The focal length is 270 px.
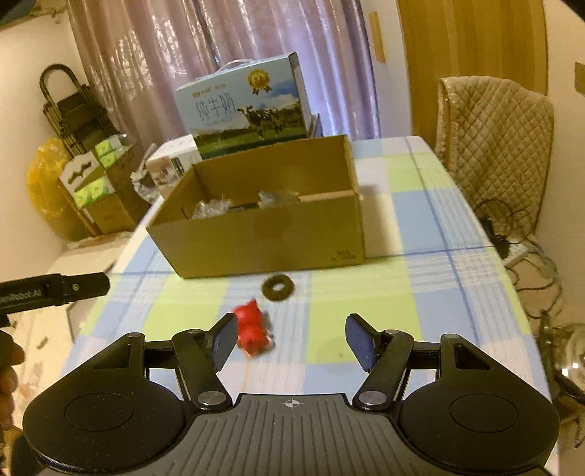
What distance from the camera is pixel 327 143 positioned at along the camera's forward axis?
19.13 inches

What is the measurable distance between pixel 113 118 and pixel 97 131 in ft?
0.55

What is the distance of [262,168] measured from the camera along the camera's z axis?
1.771ft

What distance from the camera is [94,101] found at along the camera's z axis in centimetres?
143.3

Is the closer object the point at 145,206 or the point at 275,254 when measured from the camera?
the point at 275,254

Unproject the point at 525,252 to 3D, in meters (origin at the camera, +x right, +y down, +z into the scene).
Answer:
(0.761, -0.004, 0.652)

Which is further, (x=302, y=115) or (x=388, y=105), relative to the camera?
(x=388, y=105)

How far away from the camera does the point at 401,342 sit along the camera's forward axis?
0.278 feet

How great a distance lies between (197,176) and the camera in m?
0.56

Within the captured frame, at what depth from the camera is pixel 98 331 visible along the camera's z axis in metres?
0.43

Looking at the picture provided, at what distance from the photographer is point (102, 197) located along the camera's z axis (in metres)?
1.09

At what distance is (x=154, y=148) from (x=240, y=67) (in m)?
1.01

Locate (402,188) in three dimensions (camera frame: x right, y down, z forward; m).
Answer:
(0.232, -0.136, 0.530)

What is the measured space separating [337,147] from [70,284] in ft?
1.56

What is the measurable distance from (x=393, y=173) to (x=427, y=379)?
465mm

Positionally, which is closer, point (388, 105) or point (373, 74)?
point (388, 105)

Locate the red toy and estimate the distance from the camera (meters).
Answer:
(252,331), 0.337 meters

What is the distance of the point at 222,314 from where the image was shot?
41.0 centimetres

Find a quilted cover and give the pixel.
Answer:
(494, 147)
